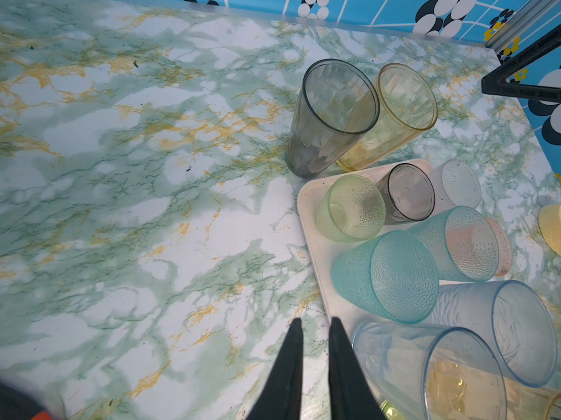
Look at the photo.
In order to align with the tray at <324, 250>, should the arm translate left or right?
That's right.
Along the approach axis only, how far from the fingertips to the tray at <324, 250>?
19.5 cm ahead.
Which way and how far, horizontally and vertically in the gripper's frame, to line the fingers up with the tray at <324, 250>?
Shift 1.7 cm to the right and 12.0 cm down.
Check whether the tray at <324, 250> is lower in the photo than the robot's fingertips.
No.
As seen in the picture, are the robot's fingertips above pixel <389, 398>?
Yes.
